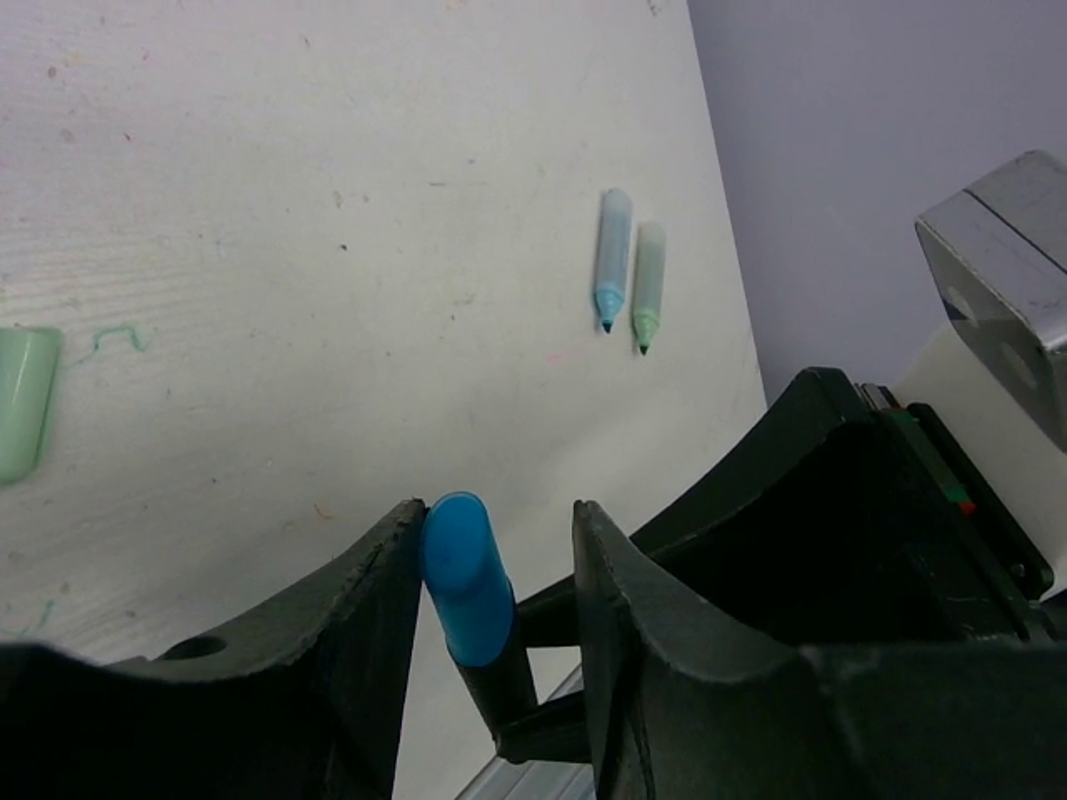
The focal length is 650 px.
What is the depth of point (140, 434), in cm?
20.4
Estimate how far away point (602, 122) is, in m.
0.450
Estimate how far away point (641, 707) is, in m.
0.065
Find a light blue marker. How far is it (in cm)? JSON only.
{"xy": [617, 209], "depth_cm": 43.8}
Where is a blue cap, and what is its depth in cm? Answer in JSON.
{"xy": [464, 575], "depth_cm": 13.6}
